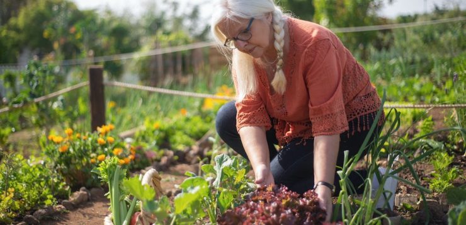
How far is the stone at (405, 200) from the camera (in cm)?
221.5
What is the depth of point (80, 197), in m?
2.789
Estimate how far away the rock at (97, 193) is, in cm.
292.8
